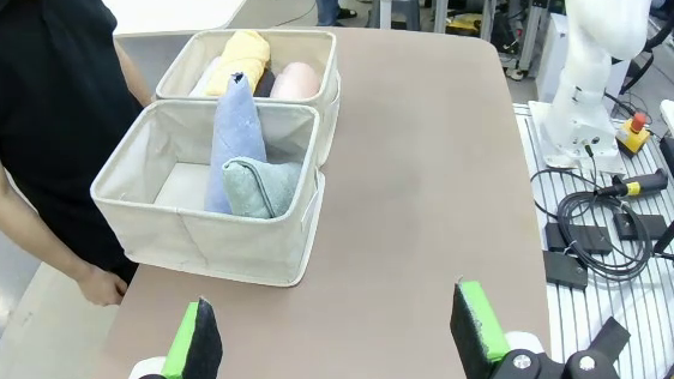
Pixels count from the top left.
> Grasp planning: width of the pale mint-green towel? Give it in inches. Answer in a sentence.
To fit around the pale mint-green towel, the fingers should spread 2.6 inches.
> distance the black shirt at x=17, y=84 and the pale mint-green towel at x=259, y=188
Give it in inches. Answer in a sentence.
The 3D distance between the black shirt at x=17, y=84 and the pale mint-green towel at x=259, y=188 comes to 15.5 inches.
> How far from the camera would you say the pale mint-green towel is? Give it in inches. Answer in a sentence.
Measured from the camera, the pale mint-green towel is 19.2 inches away.
